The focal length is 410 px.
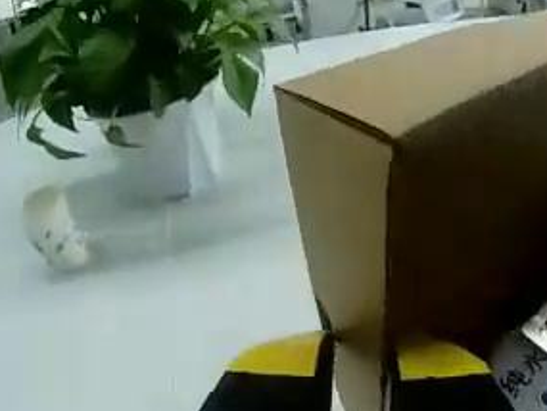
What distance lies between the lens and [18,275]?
433 millimetres

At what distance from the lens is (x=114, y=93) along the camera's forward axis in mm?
371

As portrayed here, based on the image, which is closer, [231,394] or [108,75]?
[231,394]

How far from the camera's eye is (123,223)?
482mm

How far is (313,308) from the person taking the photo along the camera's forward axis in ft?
1.100

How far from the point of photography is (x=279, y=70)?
82.4cm

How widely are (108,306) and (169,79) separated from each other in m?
0.235

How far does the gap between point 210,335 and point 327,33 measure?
121.74 inches

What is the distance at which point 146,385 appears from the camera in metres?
0.300

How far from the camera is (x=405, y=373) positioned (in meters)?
0.087

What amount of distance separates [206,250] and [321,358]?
330 mm

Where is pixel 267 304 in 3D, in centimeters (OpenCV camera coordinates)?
(-0.7, 8.6, 35.0)

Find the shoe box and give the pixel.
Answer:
[513,148]

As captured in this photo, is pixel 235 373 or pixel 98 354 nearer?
pixel 235 373

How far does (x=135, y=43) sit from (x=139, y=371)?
293mm

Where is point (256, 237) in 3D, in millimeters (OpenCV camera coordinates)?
(-18, 33, 422)

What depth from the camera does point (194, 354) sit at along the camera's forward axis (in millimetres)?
319

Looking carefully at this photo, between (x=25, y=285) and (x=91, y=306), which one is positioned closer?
(x=91, y=306)
